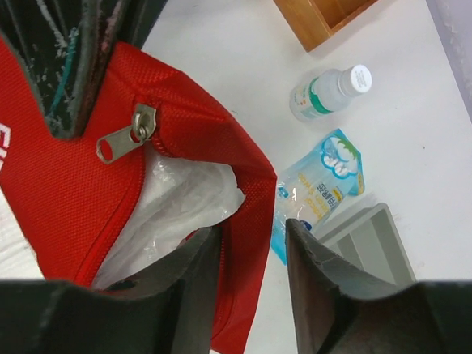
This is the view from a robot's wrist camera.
Input: Numbering the items starting from the image's right edge, which gets number 1, the white bottle at x=330, y=92 or the red first-aid pouch?
Output: the white bottle
Input: Is the red first-aid pouch's pixel x-coordinate greater than half the image width?
Output: no
Input: If you had to point to where the white bottle at x=330, y=92 isn't, would you point right or left of centre?
Output: left
Input: If pixel size alone were used to judge real size, would that method underestimate or overestimate the white bottle at x=330, y=92 relative to the red first-aid pouch?
Output: underestimate
